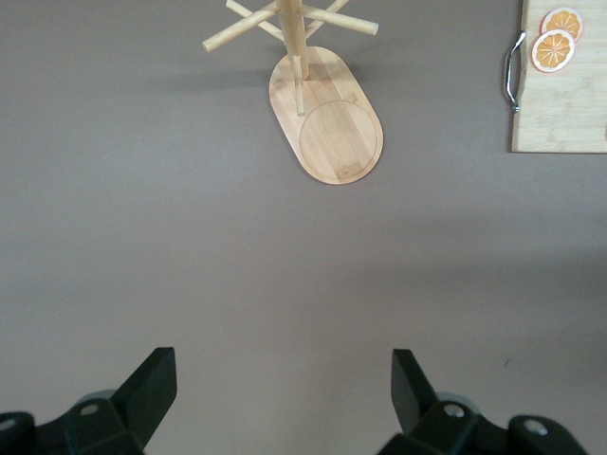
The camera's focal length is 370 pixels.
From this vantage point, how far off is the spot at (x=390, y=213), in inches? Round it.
approx. 23 inches
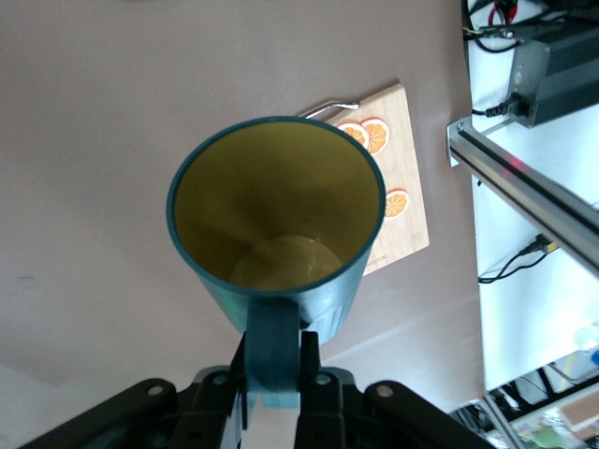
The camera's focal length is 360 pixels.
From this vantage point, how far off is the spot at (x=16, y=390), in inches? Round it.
approx. 26 inches
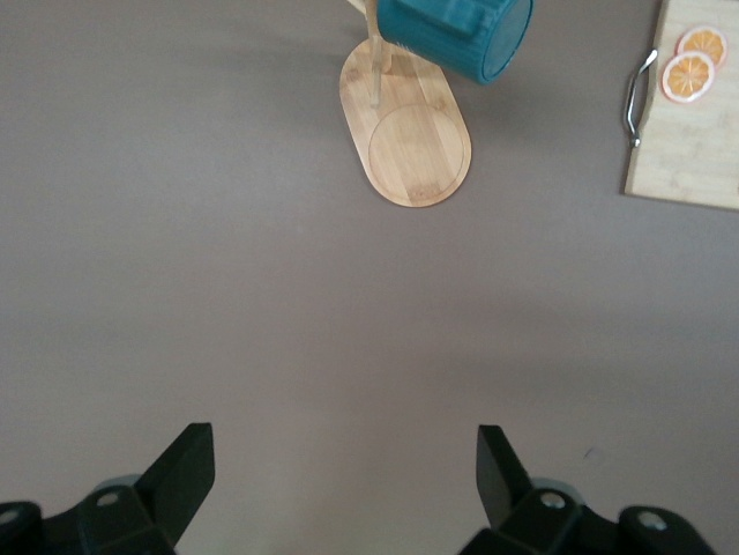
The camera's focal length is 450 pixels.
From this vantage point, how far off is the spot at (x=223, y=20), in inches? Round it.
approx. 22 inches
